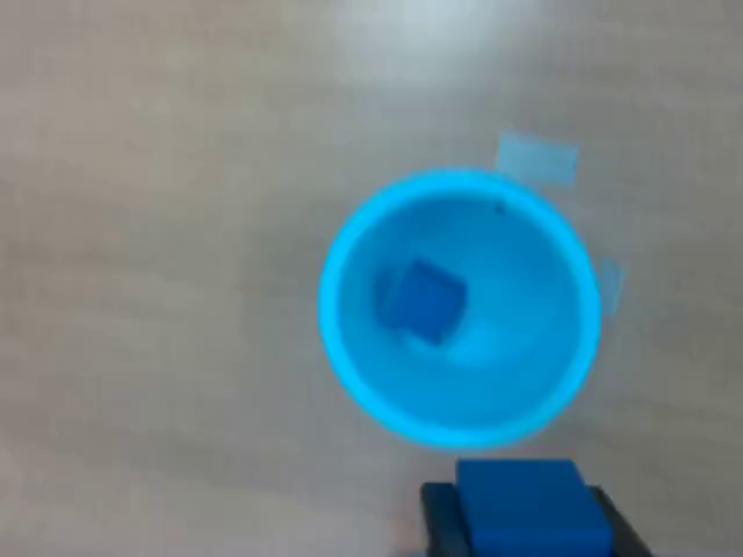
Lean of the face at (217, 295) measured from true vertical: 90°
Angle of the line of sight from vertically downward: 18°
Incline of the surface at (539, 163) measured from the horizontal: 1°
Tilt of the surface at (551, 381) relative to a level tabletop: 85°
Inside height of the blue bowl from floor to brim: 6.8 cm
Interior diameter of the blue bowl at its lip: 9.2 cm
